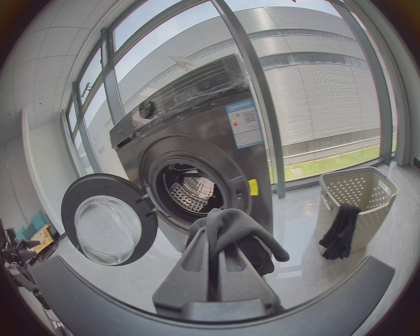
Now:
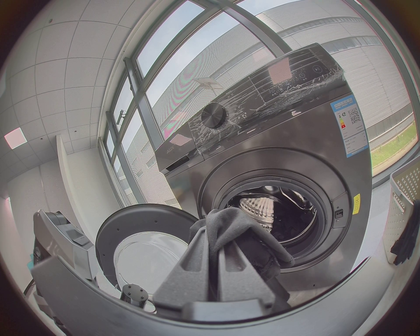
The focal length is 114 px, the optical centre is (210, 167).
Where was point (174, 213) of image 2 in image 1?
[120, 181]
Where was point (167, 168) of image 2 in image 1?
[117, 145]
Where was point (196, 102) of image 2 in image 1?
[159, 84]
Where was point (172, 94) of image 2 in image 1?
[139, 72]
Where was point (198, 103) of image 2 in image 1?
[161, 85]
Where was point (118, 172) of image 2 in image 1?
[78, 149]
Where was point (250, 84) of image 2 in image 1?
[171, 88]
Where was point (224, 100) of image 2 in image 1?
[154, 98]
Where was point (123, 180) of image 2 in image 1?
[84, 158]
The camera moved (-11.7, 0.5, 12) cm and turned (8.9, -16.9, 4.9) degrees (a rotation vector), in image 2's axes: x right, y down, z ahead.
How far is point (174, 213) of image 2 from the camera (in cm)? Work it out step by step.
Match in image 1: (120, 181)
Lens distortion: too large to triangulate
Depth ≈ 33.0 cm
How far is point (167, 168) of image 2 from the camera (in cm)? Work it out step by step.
Match in image 1: (117, 145)
Lens distortion: too large to triangulate
Depth ≈ 38.5 cm
